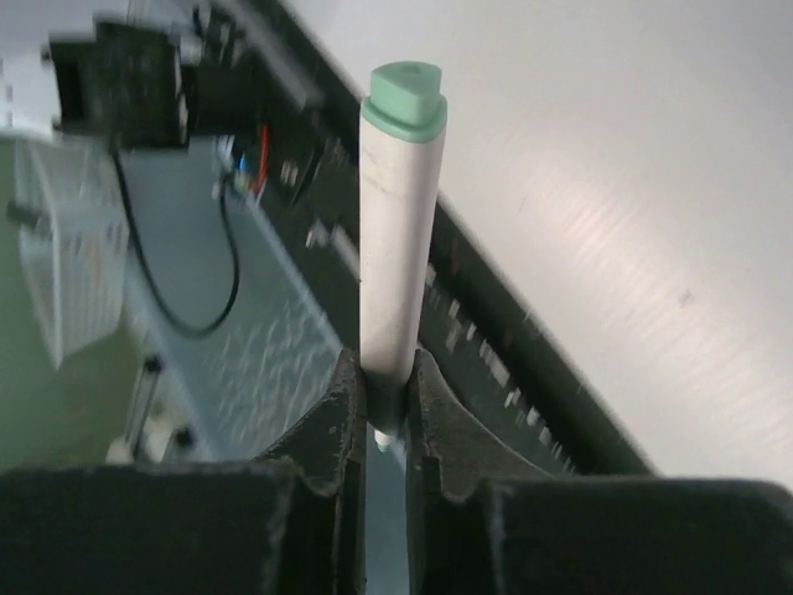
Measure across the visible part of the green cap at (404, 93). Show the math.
Real size ≈ 1.1 cm
Edges: (404, 62), (404, 139)
Size in the image = 139 − 62 = 77 px
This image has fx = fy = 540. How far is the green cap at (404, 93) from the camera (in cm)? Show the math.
Distance = focal length × real size / size in the image = 540 × 1.1 / 77 = 7.7 cm
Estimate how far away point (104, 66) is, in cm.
35.0
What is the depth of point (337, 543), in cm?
5.1
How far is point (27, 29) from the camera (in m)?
0.62
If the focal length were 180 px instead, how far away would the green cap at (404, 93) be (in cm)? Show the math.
Distance = focal length × real size / size in the image = 180 × 1.1 / 77 = 2.6 cm
